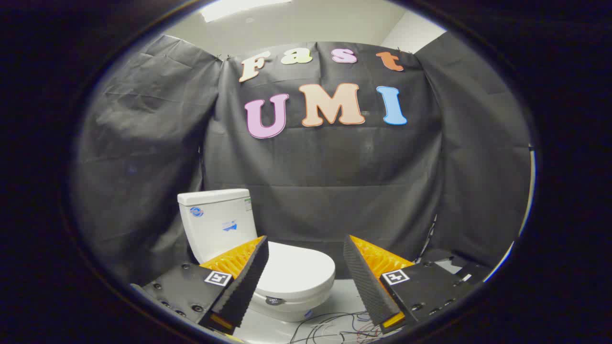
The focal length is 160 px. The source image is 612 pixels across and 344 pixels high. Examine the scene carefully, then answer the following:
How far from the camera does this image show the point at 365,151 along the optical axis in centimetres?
79.0

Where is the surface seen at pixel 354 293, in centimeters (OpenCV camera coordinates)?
(23.3, 69.6, 58.5)

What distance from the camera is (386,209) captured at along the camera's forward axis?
0.81m

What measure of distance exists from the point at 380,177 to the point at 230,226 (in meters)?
0.80

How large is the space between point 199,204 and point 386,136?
37.77 inches

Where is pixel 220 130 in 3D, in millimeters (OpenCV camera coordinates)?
(-595, -367, 872)

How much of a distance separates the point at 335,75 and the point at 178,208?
1.27 meters

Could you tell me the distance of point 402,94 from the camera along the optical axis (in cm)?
72.3

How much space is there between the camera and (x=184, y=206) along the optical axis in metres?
0.42

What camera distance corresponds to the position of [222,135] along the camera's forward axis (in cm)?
87.5

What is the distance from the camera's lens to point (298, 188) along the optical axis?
0.85 m

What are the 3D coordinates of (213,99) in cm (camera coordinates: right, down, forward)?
(-68.6, -64.6, 82.6)

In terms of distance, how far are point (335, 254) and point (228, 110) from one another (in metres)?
1.27

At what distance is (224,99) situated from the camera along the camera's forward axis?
0.85 m

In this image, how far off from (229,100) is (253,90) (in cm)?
19.7

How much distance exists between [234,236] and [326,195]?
1.713ft

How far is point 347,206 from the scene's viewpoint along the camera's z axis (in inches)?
32.51

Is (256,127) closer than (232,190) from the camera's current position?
No

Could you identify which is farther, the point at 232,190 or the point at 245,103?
the point at 245,103

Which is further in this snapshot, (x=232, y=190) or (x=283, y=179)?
(x=283, y=179)

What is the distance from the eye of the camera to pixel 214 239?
1.607 ft
